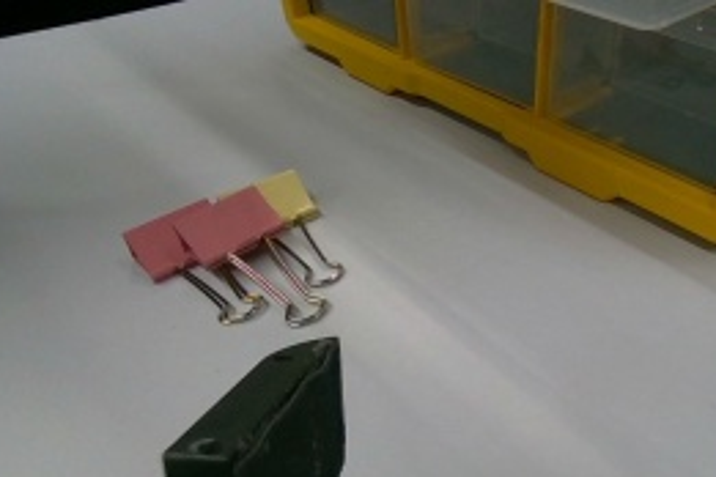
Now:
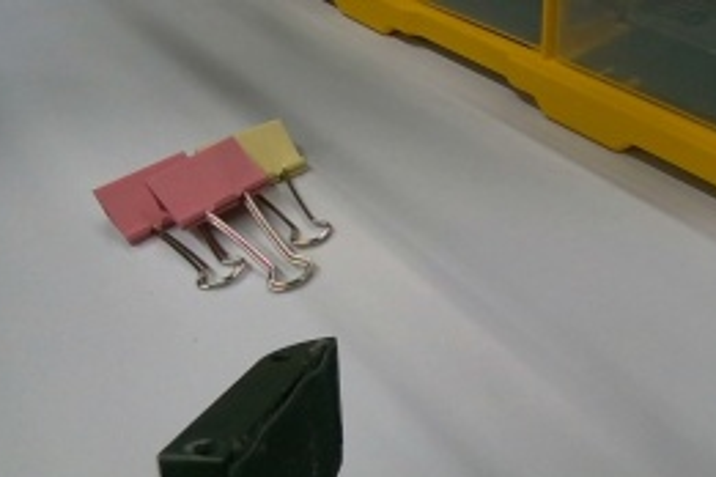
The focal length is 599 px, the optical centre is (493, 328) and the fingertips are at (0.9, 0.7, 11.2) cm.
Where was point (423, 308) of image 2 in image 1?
[429, 340]
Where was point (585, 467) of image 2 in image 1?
out of view
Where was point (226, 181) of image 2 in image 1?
[246, 225]
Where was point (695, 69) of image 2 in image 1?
[673, 130]
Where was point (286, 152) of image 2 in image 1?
[301, 199]
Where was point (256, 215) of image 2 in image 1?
[274, 256]
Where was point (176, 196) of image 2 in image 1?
[201, 238]
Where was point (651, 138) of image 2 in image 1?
[634, 190]
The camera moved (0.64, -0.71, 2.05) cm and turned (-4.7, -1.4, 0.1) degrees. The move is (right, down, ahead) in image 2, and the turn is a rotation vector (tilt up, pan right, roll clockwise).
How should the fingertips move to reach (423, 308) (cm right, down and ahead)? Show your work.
In image 1: (429, 340)
Lens distortion: small
Without the rotation = (429, 340) rotated by (4.7, 1.4, -0.1) degrees = (444, 291)
Shift in x = 444 - 423 = 21 px
Pixels from centre = 444 - 493 = -49 px
Depth = (focal length × move right - pixels from centre × move ahead) / shift = (599 × 0.64 - (-49) × 2.05) / 21 = (383.36 - (-100.45)) / 21 = 483.81 / 21 = 23.0 cm
Right of the camera = (x - centre x) × depth / focal length = (423 - 493) × 23.0 / 599 = -2.7 cm
Down from the camera = (y - centre y) × depth / focal length = (308 - 328) × 23.0 / 599 = -0.8 cm
From the fingertips = (right, down, depth) - fingertips = (-2.7, -0.8, 23.0) - (0.9, 0.7, 11.2) = (-3.6, -1.5, 11.8) cm
If I closed now, would that point be between the fingertips? no
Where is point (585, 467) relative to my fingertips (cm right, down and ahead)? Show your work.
In image 1: out of view, so can't triangulate
Estimated depth ≈ 18.6 cm
Right of the camera = (x - centre x) × depth / focal length = (585 - 493) × 18.6 / 599 = 2.9 cm
Down from the camera = (y - centre y) × depth / focal length = (467 - 328) × 18.6 / 599 = 4.3 cm
From the fingertips = (right, down, depth) - fingertips = (2.9, 4.3, 18.6) - (0.9, 0.7, 11.2) = (2.0, 3.6, 7.4) cm
If I closed now, would that point be between the fingertips? no
